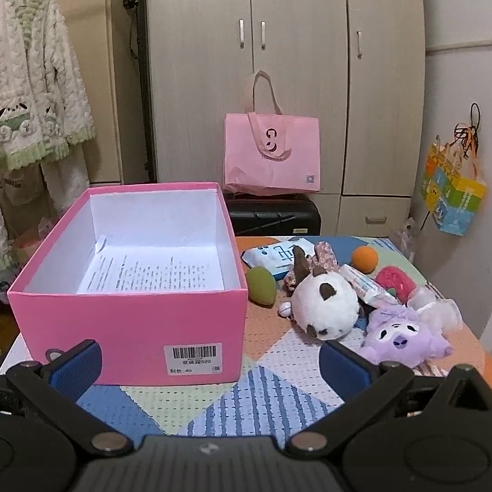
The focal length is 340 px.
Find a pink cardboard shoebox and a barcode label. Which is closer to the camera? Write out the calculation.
Pink cardboard shoebox: pixel (138, 271), depth ≈ 48.4 cm
Barcode label: pixel (192, 359), depth ≈ 28.6 cm
Depths: 28.6 < 48.4
Closer: barcode label
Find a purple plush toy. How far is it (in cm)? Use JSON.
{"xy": [407, 340], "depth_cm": 29.2}
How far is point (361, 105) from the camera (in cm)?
104.9
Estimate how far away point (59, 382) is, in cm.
9.7
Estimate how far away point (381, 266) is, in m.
0.488
